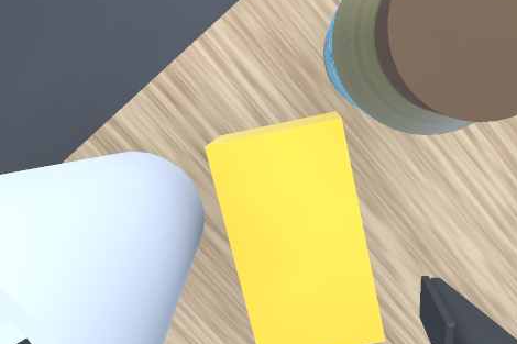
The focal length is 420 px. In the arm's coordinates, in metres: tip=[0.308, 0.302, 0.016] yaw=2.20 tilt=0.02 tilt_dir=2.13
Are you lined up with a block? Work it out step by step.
Block: pixel (297, 236)
Spot straight below the gripper: (285, 260)
Offset right in the image ≈ 0.005 m
Offset up in the image ≈ 0.009 m
Image right, in the arm's axes = (cos(yaw), sin(yaw)) = (cos(2.20), sin(2.20)) = (-0.589, 0.808)
Image up, in the arm's axes = (-sin(yaw), cos(yaw)) = (-0.808, -0.589)
Move = offset right × image right + offset up × image up = 0.005 × (-0.589, 0.808) + 0.009 × (-0.808, -0.589) = (-0.010, -0.001) m
Goal = tip + move = (0.308, 0.302) + (-0.010, -0.001) = (0.298, 0.301) m
Distance to move = √((-0.010)² + (-0.001)²) = 0.010 m
Lined up (within 0.02 m)? 0.010 < 0.02, so yes
